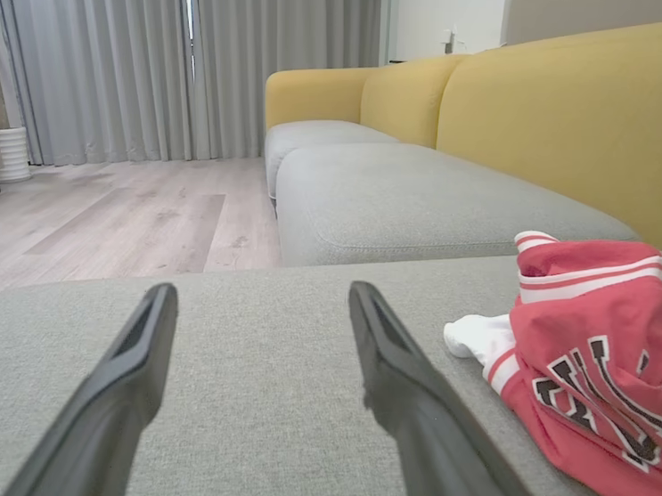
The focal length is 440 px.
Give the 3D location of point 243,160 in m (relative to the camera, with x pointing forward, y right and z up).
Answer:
(3.483, -0.708, 0.710)

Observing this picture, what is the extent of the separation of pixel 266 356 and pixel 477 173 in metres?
0.924

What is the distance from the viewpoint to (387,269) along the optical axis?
1.593 ft

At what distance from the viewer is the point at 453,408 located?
0.074m

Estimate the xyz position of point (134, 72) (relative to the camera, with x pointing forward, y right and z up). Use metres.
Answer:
(3.323, -1.576, 1.423)

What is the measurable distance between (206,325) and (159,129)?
357.3cm

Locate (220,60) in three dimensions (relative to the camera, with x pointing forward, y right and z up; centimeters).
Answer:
(342.0, -88.2, 150.3)

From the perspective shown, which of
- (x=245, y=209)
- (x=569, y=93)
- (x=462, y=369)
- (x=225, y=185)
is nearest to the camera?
(x=462, y=369)

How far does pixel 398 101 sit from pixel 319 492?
6.803 ft

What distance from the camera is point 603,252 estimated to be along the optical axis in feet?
0.897

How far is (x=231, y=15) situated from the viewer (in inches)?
130.95

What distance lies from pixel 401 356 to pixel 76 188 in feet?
9.721

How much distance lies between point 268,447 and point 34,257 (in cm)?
161.5

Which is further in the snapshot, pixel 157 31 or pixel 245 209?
pixel 157 31

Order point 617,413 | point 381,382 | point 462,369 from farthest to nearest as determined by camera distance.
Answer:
point 462,369, point 617,413, point 381,382

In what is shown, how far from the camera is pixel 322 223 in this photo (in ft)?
2.554

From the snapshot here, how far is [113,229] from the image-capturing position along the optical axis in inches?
70.39

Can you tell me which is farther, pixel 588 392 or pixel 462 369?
pixel 462 369

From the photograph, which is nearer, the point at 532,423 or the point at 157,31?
the point at 532,423

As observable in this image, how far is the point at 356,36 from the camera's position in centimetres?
354.7

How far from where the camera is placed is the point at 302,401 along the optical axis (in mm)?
270

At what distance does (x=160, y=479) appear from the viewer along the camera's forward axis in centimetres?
21.0

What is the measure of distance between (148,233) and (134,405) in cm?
181.2
